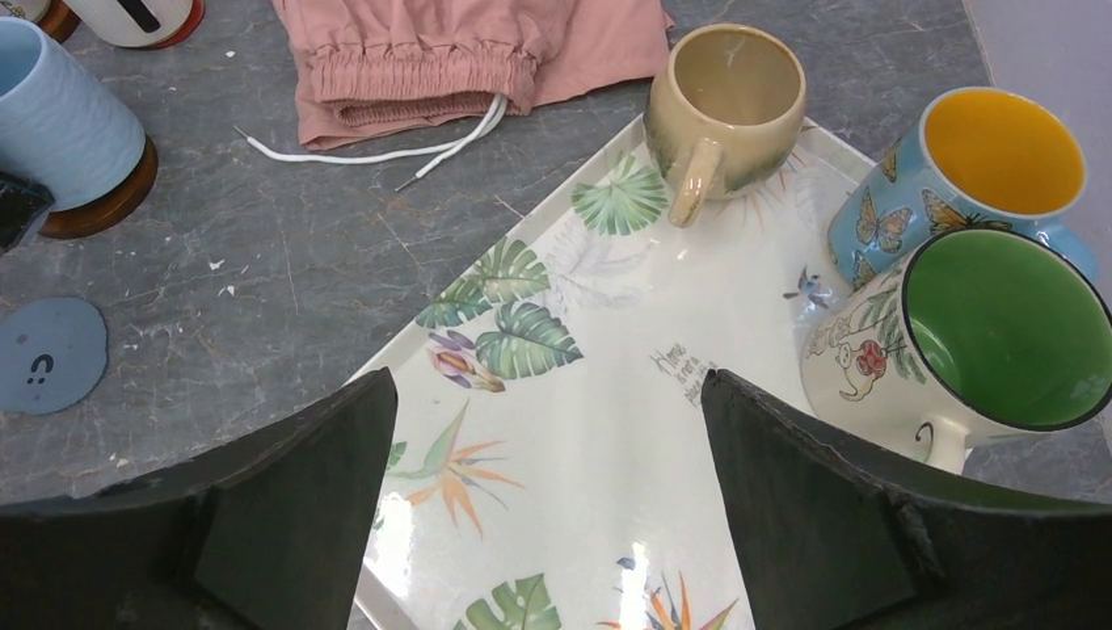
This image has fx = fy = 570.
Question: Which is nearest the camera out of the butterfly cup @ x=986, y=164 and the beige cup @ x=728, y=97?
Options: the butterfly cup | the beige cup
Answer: the butterfly cup

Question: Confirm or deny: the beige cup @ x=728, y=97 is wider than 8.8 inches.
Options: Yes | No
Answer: No

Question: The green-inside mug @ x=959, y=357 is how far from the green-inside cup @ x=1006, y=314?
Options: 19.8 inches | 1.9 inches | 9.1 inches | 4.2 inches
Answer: 1.9 inches

